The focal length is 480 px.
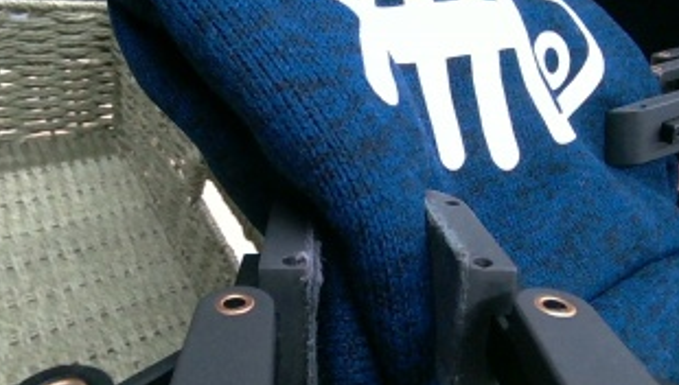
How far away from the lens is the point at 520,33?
16.6 centimetres

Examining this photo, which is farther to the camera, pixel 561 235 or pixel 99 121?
pixel 99 121

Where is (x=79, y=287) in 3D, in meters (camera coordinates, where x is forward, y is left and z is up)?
(0.296, 0.166, -0.061)

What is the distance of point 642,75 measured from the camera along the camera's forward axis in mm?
200

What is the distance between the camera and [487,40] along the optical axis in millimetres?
148

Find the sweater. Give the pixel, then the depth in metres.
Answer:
[472,156], 0.135 metres

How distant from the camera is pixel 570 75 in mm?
180

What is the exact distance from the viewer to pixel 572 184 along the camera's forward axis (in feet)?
0.539

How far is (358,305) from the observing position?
89 millimetres

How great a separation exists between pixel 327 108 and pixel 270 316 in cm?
3.8

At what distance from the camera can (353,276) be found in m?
0.088

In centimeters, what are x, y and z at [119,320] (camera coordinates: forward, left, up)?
(29.1, 13.8, -8.0)

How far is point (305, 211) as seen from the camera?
0.093 metres

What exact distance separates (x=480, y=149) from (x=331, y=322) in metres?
0.074

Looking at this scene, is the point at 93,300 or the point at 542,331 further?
the point at 93,300

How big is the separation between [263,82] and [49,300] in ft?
0.902

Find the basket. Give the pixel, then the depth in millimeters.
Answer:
(3,211), 312 millimeters

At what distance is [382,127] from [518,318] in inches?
1.61

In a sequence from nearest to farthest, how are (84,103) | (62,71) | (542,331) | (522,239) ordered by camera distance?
1. (542,331)
2. (522,239)
3. (62,71)
4. (84,103)
